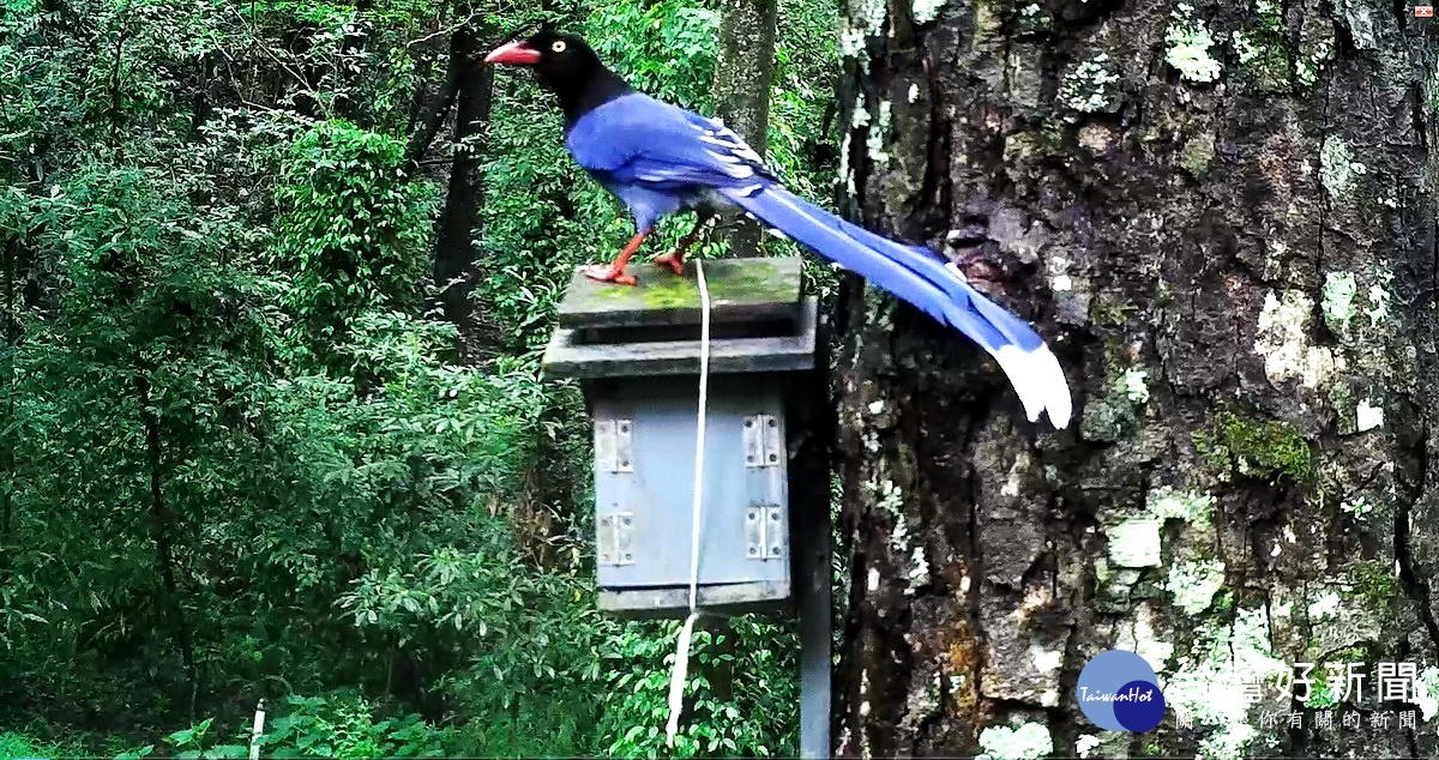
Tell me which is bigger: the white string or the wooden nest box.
the white string
